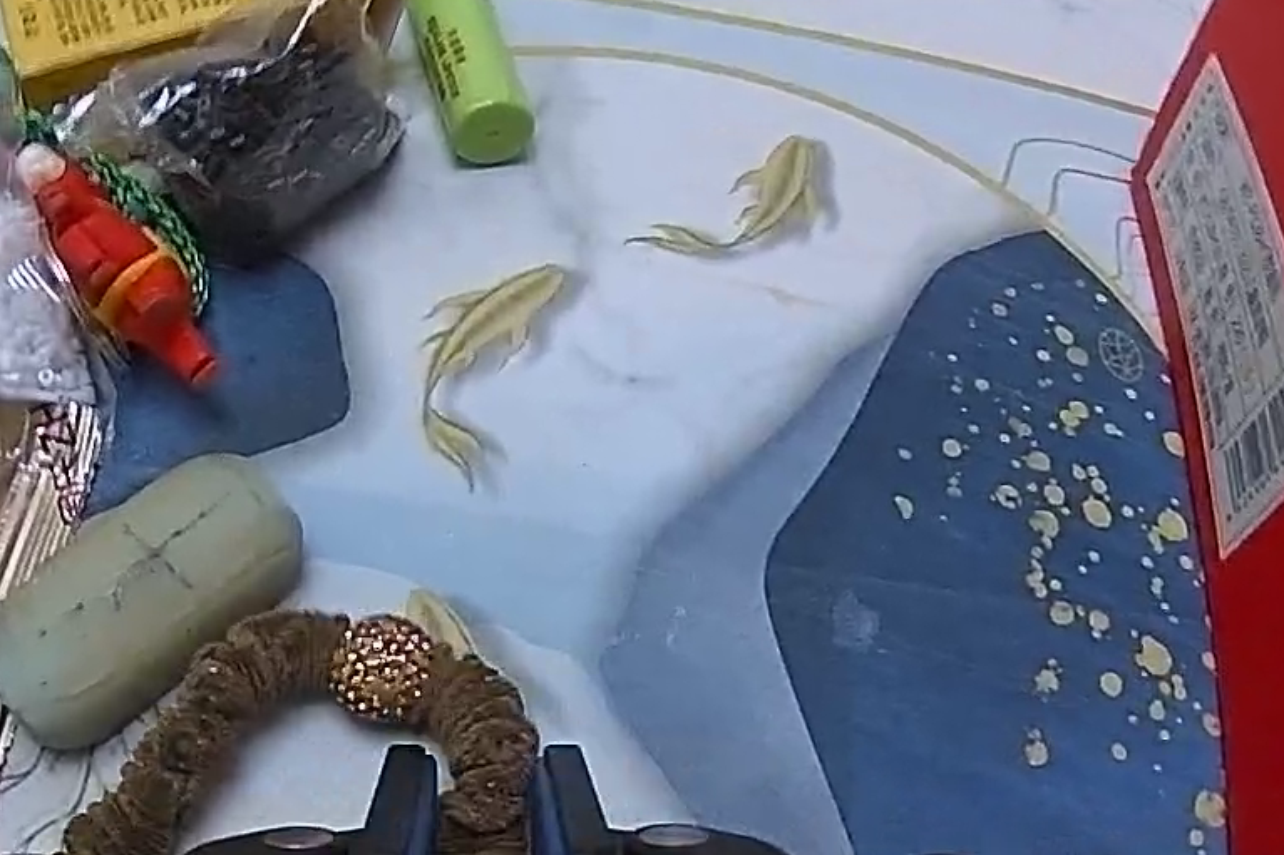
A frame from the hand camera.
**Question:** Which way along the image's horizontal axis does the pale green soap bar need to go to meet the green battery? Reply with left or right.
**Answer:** right

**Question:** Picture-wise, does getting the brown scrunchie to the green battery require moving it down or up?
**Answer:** up

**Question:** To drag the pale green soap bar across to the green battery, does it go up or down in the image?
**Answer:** up

